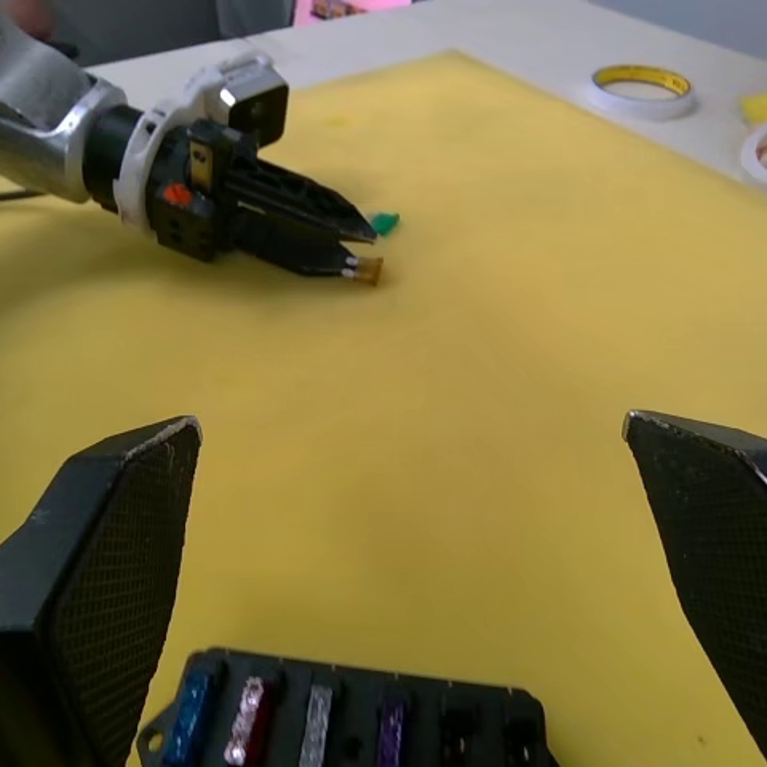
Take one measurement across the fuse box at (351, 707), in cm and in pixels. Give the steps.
Real size ≈ 9.6 cm
Edge pixels: (166, 707), (542, 707)
Apparent size = 542 − 166 = 376 px
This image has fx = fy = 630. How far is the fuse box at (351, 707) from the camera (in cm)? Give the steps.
Distance = focal length × real size ÷ apparent size = 630 × 9.6 ÷ 376 = 16.1 cm
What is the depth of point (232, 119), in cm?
30.5
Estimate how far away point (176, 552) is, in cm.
9.2
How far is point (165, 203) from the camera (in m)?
0.289
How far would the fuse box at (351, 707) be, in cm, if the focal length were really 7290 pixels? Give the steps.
Distance = focal length × real size ÷ apparent size = 7290 × 9.6 ÷ 376 = 186.1 cm
